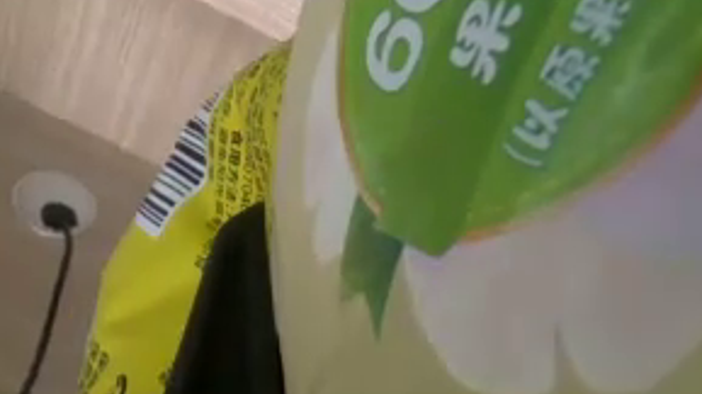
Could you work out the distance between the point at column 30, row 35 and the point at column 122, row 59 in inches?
about 2.6 inches
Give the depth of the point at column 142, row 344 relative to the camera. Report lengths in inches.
about 4.4 inches
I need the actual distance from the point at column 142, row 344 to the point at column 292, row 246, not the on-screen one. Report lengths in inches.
about 1.8 inches
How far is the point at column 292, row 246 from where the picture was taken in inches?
about 3.1 inches
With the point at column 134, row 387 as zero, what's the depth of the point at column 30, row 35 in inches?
about 15.8 inches
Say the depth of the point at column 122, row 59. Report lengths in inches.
about 20.1 inches
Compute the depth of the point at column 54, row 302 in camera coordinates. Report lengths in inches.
about 18.0 inches
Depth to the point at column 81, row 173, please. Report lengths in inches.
about 21.2 inches
